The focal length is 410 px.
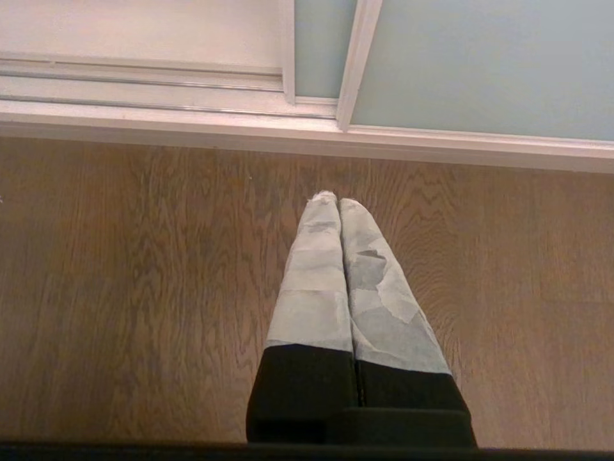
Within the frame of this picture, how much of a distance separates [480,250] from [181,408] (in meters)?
0.543

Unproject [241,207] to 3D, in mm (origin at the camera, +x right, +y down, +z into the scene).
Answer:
(-111, -39, 681)

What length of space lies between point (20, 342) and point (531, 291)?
32.58 inches

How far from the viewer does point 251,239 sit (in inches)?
26.42

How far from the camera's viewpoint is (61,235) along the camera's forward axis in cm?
65.2

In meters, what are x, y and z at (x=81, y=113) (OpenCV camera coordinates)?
(-0.353, -0.183, 0.623)

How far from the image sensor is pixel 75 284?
0.638 meters

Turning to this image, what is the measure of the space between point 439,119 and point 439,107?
0.112ft

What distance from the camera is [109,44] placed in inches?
25.22

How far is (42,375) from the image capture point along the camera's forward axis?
607 mm

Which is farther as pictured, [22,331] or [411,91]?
[22,331]

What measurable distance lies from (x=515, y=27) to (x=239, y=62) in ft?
1.314

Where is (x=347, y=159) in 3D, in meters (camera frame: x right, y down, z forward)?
(0.069, -0.122, 0.708)

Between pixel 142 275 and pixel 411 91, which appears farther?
pixel 142 275

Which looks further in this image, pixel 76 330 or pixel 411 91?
pixel 76 330

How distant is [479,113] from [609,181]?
355 mm

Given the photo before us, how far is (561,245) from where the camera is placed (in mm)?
705

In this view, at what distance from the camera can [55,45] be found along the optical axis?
636mm

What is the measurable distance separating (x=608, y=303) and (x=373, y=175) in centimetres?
45.4

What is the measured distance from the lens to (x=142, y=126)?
642mm

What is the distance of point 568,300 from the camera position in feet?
2.261
